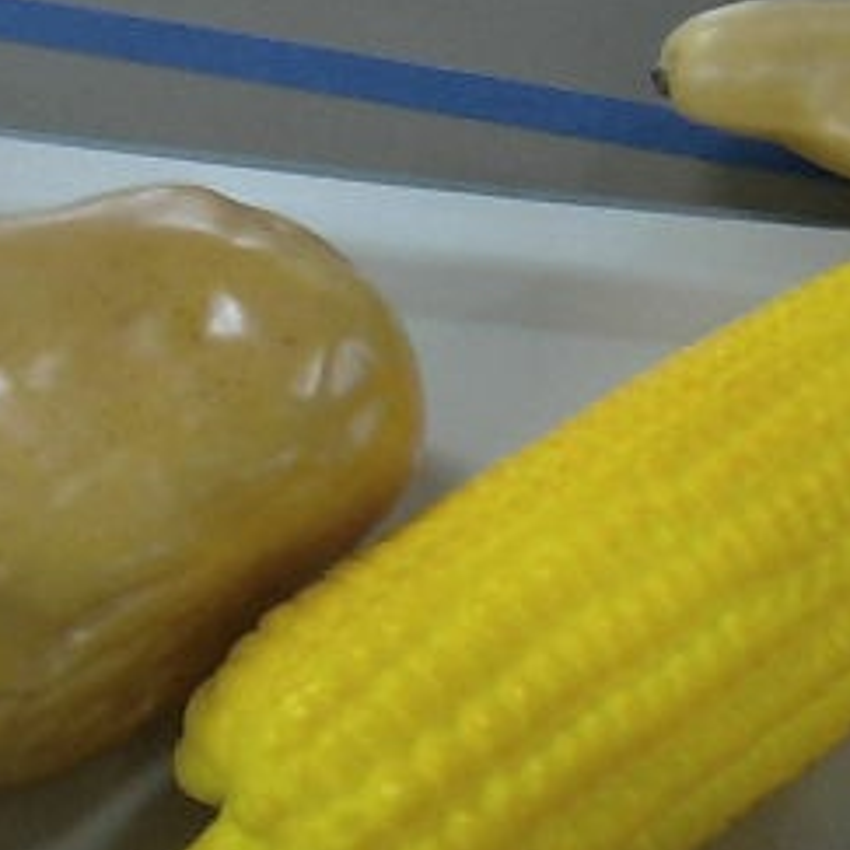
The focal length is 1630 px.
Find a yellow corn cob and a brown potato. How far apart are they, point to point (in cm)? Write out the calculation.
Yellow corn cob: pixel (484, 736), depth ~ 16.6 cm
Brown potato: pixel (19, 473), depth ~ 17.4 cm
Offset across the image ~ 5.6 cm
Depth offset = 17.4 - 16.6 = 0.8 cm
Straight-line distance = sqrt(offset across the image**2 + depth offset**2) = sqrt(5.6**2 + 0.8**2) = 5.7 cm
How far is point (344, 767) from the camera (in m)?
0.164
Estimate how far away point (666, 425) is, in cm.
18.7
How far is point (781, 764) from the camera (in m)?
0.180
